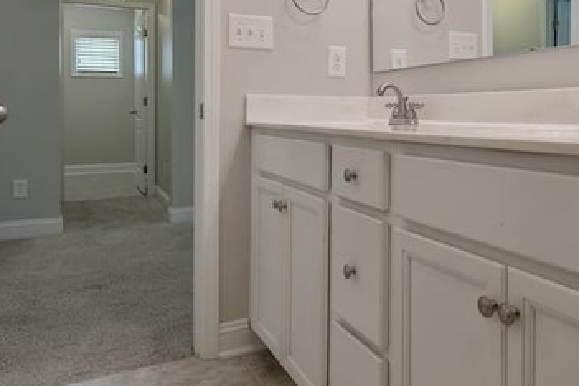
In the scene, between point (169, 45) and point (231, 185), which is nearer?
point (231, 185)

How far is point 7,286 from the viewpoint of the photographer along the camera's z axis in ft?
9.21

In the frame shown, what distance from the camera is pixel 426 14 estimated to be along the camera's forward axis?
1750mm

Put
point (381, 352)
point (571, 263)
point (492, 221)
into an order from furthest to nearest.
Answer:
point (381, 352) → point (492, 221) → point (571, 263)

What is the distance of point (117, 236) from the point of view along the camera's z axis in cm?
384

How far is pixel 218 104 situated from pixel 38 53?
2495 mm

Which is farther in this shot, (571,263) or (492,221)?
(492,221)

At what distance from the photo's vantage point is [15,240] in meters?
3.78

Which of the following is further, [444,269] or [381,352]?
[381,352]

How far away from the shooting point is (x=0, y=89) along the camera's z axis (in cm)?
372

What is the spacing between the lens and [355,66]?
2011 millimetres

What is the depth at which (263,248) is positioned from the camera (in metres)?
1.74

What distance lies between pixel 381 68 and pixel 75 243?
2574mm

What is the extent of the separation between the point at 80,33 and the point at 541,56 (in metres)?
6.72

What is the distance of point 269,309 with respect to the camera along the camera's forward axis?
1702mm

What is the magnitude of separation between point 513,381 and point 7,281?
2767 mm

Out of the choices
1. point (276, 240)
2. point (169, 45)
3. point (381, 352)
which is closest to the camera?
point (381, 352)

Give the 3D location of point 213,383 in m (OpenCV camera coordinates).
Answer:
(-0.23, 0.61, 1.77)

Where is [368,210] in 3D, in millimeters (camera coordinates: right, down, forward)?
(174, 35, 1094)

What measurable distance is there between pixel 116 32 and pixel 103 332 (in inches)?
225

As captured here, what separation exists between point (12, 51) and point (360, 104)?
9.16ft

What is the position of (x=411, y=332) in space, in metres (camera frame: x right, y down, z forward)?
(0.23, 0.26, 0.96)

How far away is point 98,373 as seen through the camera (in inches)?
74.3
